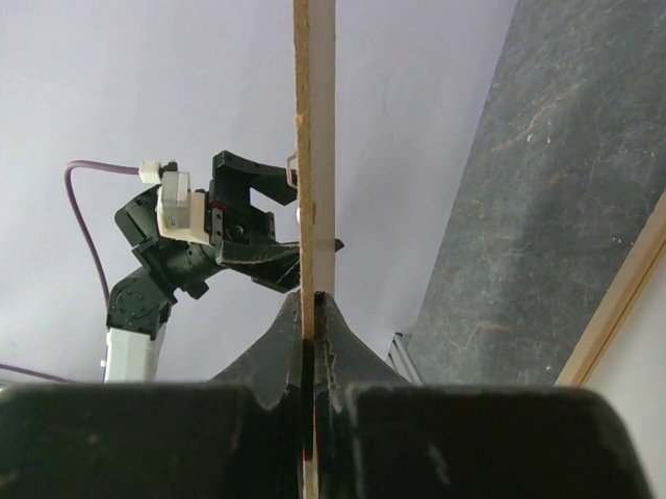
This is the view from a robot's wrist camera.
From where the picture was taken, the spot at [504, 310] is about 52.4 cm away.
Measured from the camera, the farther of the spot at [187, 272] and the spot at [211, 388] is the spot at [187, 272].
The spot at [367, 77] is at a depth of 78.8 cm.
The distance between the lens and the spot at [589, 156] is 44.2 cm.
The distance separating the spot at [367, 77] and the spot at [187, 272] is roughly 49.0 cm.
